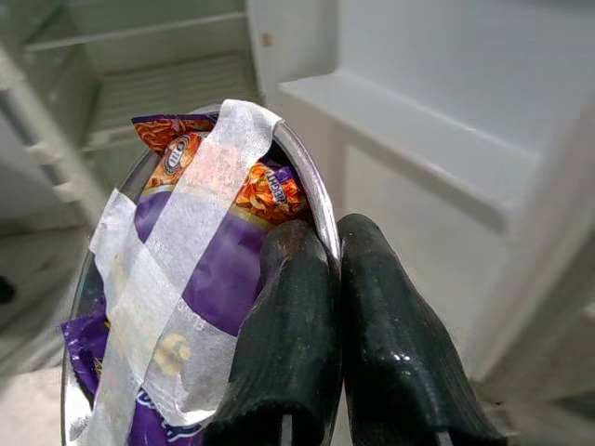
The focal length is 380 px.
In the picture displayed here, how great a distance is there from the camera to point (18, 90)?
521 millimetres

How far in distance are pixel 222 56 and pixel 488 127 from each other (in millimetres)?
680

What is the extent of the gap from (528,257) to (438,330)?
32.1 cm

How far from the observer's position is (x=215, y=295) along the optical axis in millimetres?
110

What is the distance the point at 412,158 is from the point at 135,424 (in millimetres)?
310

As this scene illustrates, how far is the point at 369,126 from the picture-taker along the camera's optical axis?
38.0cm

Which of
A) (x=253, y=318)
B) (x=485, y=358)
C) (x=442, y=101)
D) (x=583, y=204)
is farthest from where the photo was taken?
(x=485, y=358)

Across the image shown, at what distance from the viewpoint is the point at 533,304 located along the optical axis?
0.366 m

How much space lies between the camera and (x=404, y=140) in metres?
0.355

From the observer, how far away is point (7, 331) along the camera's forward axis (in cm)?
96.8

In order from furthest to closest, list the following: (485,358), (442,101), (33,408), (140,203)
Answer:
(33,408), (485,358), (442,101), (140,203)

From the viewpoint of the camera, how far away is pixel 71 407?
168mm

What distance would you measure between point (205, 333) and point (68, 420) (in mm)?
110

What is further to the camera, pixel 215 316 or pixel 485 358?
pixel 485 358

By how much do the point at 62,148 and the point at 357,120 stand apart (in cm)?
49.6

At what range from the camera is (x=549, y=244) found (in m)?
0.299

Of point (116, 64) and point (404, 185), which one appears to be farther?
point (116, 64)

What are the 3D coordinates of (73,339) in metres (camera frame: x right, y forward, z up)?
(-0.097, 0.162, -0.053)

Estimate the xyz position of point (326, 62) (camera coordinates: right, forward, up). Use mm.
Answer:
(39, 453, 191)

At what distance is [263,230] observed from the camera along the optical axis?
0.108 meters

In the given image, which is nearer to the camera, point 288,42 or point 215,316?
point 215,316

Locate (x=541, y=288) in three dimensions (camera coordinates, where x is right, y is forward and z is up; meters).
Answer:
(0.228, 0.341, -0.064)

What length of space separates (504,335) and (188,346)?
42.1 cm
